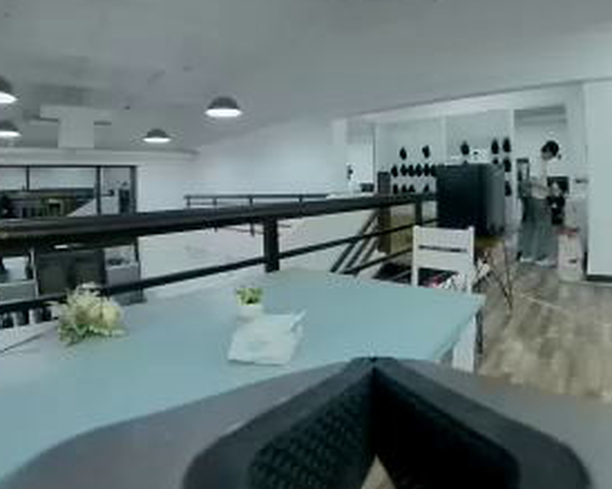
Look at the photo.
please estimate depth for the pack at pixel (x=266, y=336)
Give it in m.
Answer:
about 0.67m
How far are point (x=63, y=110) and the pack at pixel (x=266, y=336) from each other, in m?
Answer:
about 6.65m
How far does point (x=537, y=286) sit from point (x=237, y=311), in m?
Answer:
about 3.33m
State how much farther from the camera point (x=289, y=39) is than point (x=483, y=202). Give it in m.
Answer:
about 2.52m
